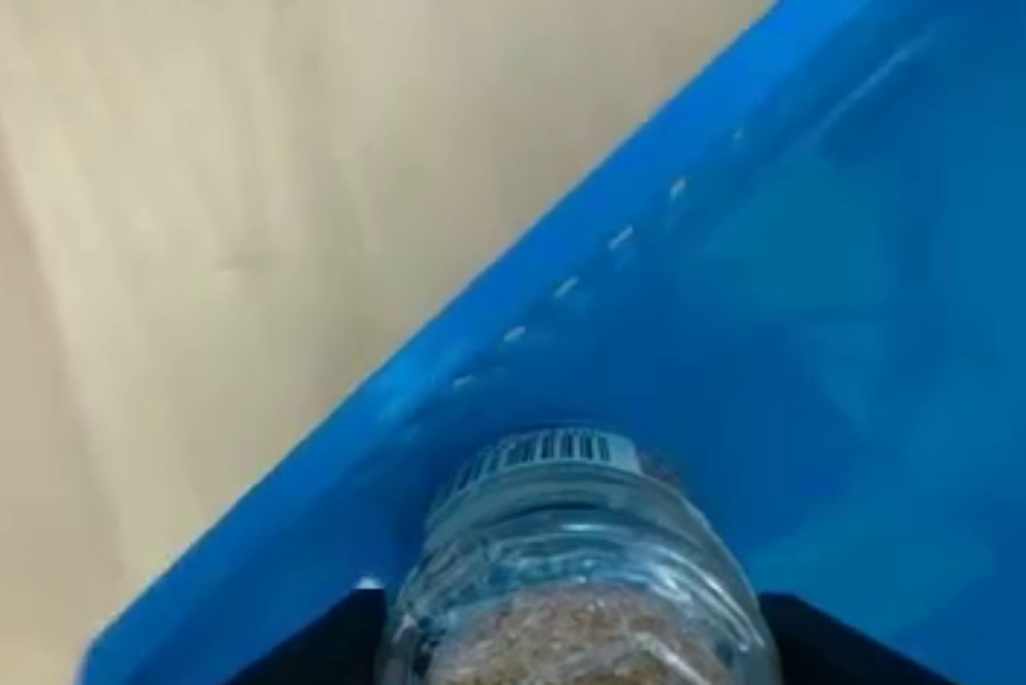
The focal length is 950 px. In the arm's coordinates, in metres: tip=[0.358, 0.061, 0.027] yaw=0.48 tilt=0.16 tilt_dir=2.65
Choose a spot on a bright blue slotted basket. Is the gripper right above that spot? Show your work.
Bright blue slotted basket: at (966, 284)
Going straight down, the gripper lands at: (565, 635)
Offset right in the picture ≈ 0.053 m
Offset up in the picture ≈ 0.039 m
Picture right, in the arm's axes = (cos(yaw), sin(yaw)) = (cos(0.48), sin(0.48)) = (0.887, 0.462)
Picture up, in the arm's axes = (-sin(yaw), cos(yaw)) = (-0.462, 0.887)
Move = offset right · picture right + offset up · picture up = 0.053 · (0.887, 0.462) + 0.039 · (-0.462, 0.887) = (0.029, 0.059) m
Goal = tip + move = (0.358, 0.061) + (0.029, 0.059) = (0.387, 0.120) m
Distance to move = √(0.029² + 0.059²) = 0.066 m
Lined up (within 0.02 m)? 0.066 ≥ 0.02, so no
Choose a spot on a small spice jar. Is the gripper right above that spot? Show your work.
Small spice jar: at (575, 668)
Going straight down, the gripper lands at: (565, 635)
Offset right in the picture ≈ 0.001 m
Offset up in the picture ≈ 0.008 m (measured parallel to the ground, though from here the point appears below the landing spot)
Picture right, in the arm's axes = (cos(yaw), sin(yaw)) = (cos(0.48), sin(0.48)) = (0.887, 0.462)
Picture up, in the arm's axes = (-sin(yaw), cos(yaw)) = (-0.462, 0.887)
Move = offset right · picture right + offset up · picture up = 0.001 · (0.887, 0.462) + 0.008 · (-0.462, 0.887) = (-0.003, 0.008) m
Goal = tip + move = (0.358, 0.061) + (-0.003, 0.008) = (0.355, 0.069) m
Distance to move = √((-0.003)² + 0.008²) = 0.009 m
Lined up (within 0.02 m)? 0.009 < 0.02, so yes
